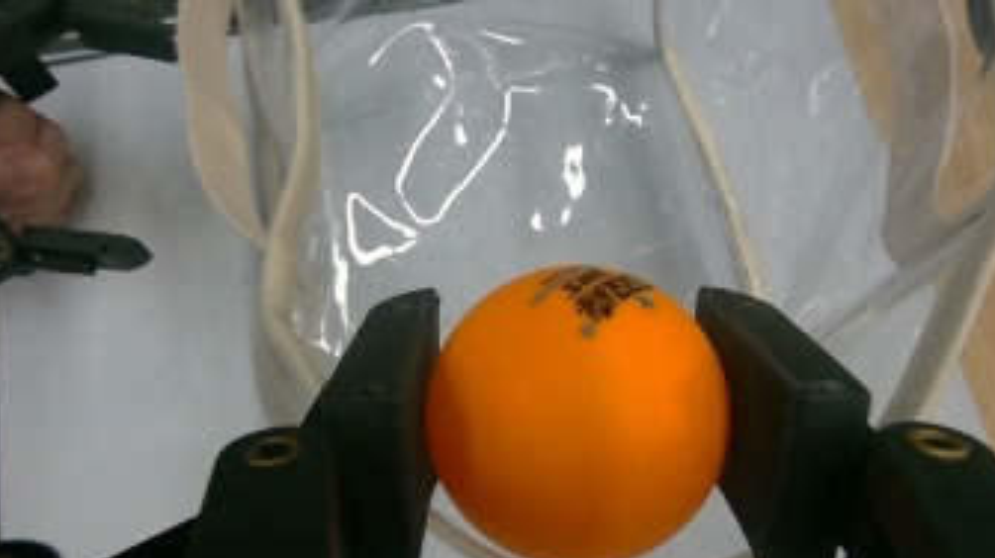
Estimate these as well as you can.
Q: How far does the camera sit from the orange ball?
A: 3.2 inches.
Q: the orange ball, width
A: 1.6 inches.
